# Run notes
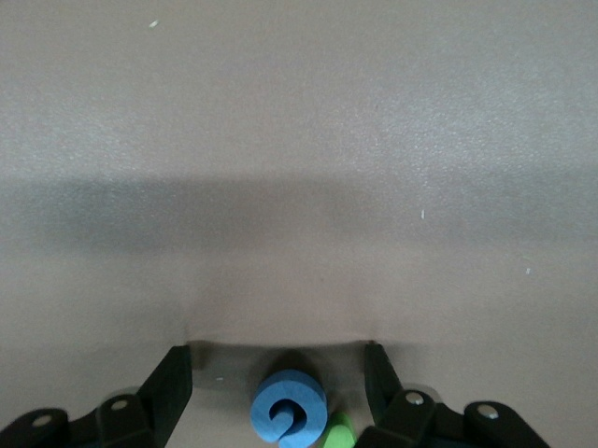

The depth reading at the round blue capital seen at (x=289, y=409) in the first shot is 150 mm.
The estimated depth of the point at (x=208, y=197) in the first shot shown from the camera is 144 mm.
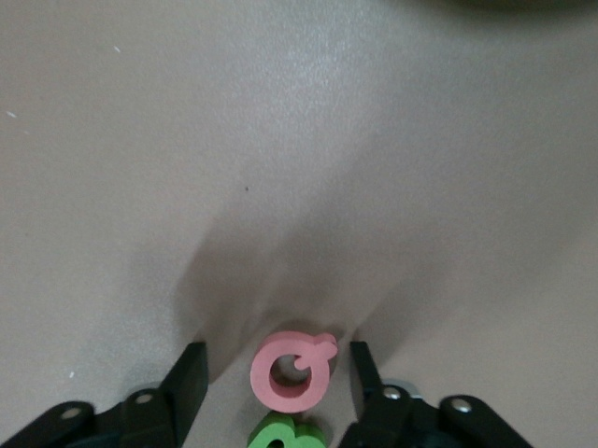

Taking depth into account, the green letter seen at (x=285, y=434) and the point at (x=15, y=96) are 174 mm apart.
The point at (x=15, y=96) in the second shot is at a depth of 141 mm.
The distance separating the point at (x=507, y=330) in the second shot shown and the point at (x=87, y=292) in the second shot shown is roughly 178 mm.
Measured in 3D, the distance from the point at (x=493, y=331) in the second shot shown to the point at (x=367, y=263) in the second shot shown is 62 mm.
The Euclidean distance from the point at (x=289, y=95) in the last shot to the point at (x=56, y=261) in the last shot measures 117 mm.
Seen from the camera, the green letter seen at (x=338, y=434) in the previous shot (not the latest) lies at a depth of 149 mm.
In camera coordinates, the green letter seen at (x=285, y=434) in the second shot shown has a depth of 149 mm.
